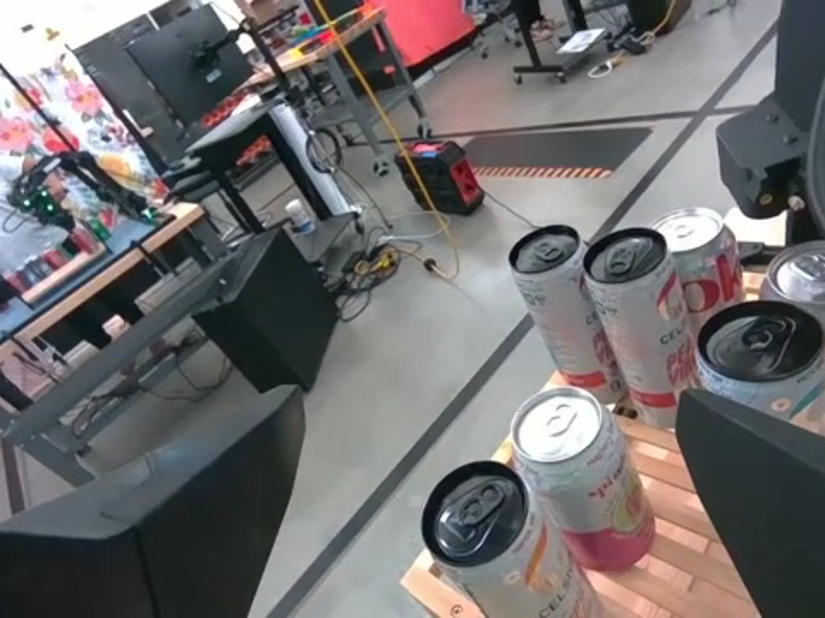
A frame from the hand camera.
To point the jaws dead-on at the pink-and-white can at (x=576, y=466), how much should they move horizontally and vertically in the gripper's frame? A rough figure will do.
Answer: right 6 cm, down 12 cm
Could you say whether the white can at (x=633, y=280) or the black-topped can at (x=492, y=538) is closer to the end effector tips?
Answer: the black-topped can
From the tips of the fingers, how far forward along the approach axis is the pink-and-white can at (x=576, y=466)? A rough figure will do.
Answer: 16 cm
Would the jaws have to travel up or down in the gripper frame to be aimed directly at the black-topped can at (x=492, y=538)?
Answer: down
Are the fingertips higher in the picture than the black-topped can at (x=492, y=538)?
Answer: yes
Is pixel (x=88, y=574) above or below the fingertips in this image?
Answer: below
